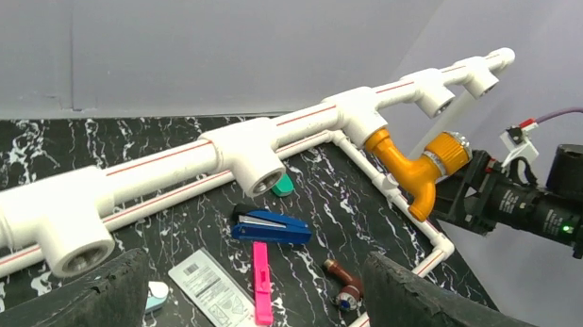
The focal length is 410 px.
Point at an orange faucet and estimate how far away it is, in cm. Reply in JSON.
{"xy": [443, 158], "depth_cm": 38.0}
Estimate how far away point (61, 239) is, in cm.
22.8
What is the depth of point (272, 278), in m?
0.722
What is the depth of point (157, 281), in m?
0.649
